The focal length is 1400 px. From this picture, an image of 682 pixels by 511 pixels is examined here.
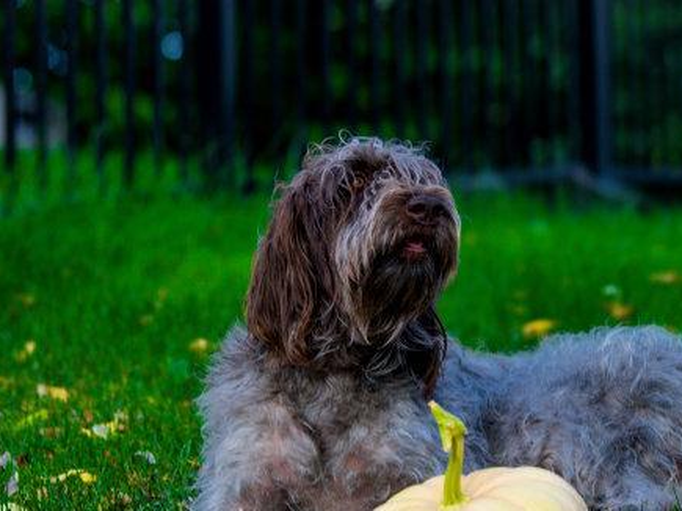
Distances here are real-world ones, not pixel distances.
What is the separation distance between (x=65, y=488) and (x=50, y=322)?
2.59 m

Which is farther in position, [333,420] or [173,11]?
[173,11]

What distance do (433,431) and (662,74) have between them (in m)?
11.9

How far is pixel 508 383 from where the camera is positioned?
16.4ft

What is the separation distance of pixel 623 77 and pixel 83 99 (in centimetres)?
774

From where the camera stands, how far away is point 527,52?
13308mm

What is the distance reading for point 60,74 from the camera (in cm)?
1962

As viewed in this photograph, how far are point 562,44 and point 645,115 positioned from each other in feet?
4.45

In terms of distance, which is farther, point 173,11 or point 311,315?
point 173,11

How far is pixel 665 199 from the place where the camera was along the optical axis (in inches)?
671

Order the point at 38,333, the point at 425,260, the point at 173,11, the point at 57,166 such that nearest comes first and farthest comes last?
the point at 425,260
the point at 38,333
the point at 57,166
the point at 173,11

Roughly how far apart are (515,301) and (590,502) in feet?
11.8

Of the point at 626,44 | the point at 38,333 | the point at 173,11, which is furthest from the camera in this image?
the point at 173,11

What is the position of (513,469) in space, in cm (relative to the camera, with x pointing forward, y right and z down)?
(390, 48, 60)

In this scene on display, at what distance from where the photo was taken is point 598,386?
4818mm

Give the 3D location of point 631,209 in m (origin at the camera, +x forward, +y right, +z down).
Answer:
(13.07, 2.71, -0.43)

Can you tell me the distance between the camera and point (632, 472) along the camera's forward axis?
465cm

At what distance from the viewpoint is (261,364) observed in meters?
4.48

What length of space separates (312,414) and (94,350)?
2.72 m

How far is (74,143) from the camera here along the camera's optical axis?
9513 millimetres

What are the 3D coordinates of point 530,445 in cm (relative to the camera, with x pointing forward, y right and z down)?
(472, 64, 64)

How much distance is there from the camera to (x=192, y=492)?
480cm

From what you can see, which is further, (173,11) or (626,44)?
(173,11)
